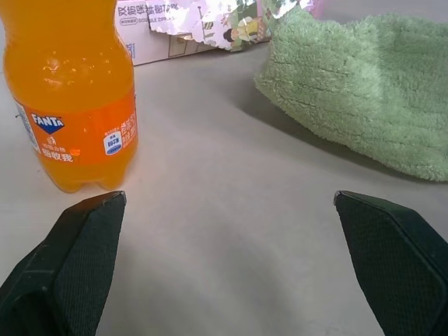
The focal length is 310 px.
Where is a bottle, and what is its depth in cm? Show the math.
Position in the image: (75, 96)
Opposite edges: (15, 100), (133, 72)
Apparent size = √((133 - 15)² + (100 - 72)²) = 121 px
Physical size ≈ 5.1 cm
Depth = focal length × physical size / apparent size = 310 × 5.1 / 121 = 13.1 cm
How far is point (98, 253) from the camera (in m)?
0.08
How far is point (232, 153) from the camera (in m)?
0.20
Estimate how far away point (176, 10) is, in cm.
25.4
